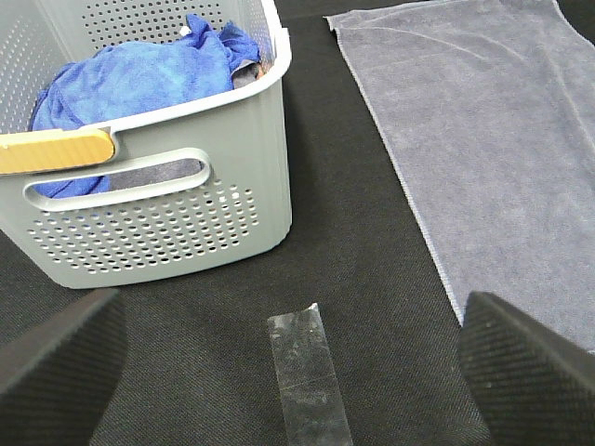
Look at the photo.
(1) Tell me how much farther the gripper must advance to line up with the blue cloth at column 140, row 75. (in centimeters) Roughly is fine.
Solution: ~35 cm
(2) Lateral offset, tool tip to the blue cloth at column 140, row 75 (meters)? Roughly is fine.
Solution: left: 0.14 m
